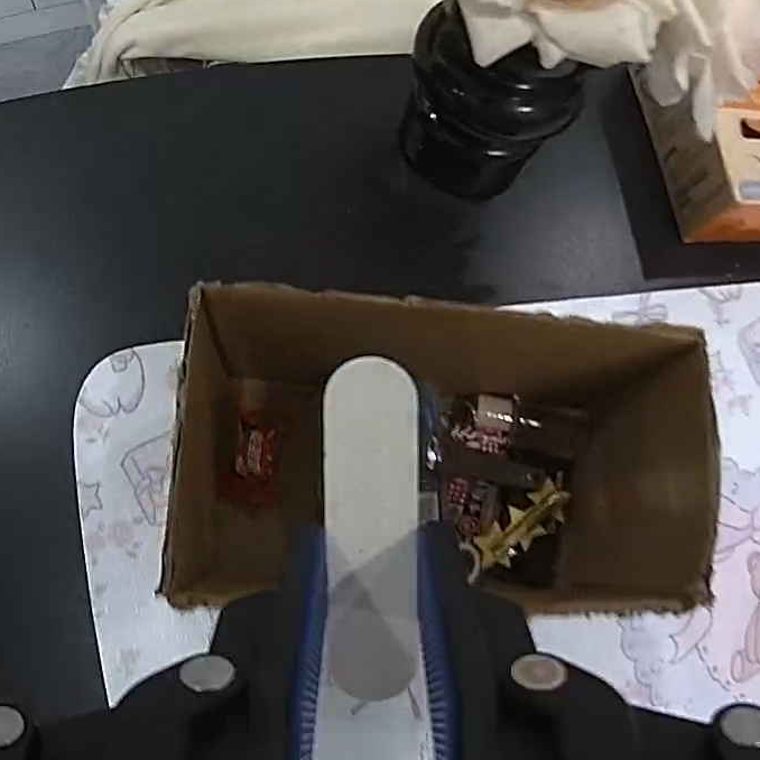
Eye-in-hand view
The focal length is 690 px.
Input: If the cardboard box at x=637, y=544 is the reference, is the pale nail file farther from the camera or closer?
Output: Closer
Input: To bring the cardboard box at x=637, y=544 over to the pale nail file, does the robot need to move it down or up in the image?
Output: Up
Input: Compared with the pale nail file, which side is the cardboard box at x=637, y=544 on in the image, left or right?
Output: Right
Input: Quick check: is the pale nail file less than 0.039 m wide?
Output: Yes
